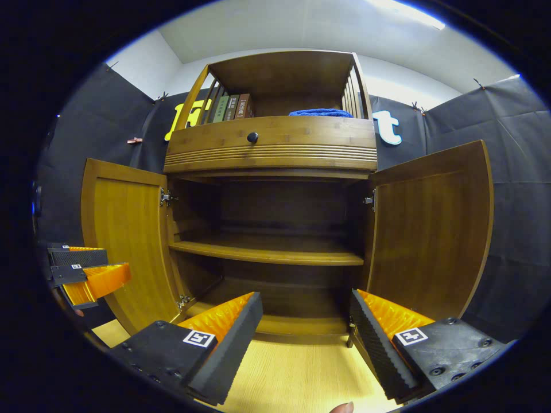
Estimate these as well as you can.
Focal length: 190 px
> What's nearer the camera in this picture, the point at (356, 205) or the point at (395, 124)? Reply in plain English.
Looks like the point at (356, 205).
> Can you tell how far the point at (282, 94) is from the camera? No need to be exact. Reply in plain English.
It's roughly 0.78m from the lens.
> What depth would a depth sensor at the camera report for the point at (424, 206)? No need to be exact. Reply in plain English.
Roughly 0.19m from the viewpoint.
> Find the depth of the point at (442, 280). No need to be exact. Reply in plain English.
About 0.13m.
